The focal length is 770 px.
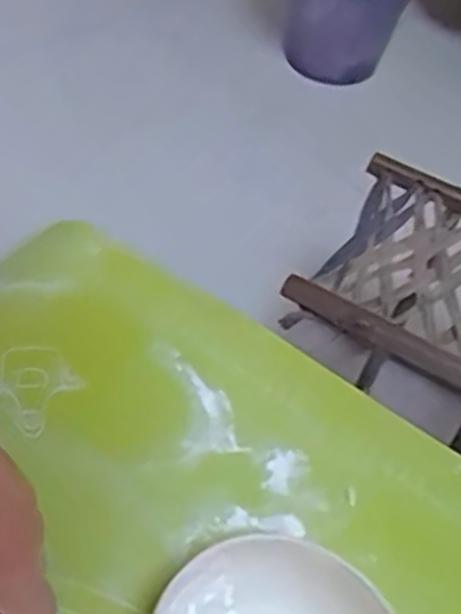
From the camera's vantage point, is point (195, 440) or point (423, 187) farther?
point (423, 187)

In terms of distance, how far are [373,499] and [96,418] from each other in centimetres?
15.7

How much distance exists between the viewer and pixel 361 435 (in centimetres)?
46.0

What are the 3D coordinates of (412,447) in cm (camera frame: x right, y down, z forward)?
(10.0, 7.8, 45.7)

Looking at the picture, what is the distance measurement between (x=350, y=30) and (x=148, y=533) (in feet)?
3.593

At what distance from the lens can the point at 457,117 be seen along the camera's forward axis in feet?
5.227

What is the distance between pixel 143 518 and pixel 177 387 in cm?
8.1

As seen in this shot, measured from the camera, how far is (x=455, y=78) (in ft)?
5.131

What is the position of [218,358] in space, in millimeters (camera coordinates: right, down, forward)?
(-9, 30, 466)

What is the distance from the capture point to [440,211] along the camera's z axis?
32.60 inches

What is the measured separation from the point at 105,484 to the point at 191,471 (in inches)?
1.86

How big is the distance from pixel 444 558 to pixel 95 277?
255 mm

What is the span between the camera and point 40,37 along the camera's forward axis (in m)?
1.706

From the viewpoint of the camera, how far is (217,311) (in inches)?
18.90

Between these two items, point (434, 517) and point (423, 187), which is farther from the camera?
point (423, 187)

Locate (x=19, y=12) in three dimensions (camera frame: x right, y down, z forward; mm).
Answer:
(-494, -694, 1709)

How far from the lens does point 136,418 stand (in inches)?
17.17

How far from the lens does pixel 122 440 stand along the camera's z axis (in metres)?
0.427

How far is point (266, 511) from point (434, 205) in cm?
50.2

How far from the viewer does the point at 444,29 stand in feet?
5.089

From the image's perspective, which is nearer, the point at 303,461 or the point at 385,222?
the point at 303,461
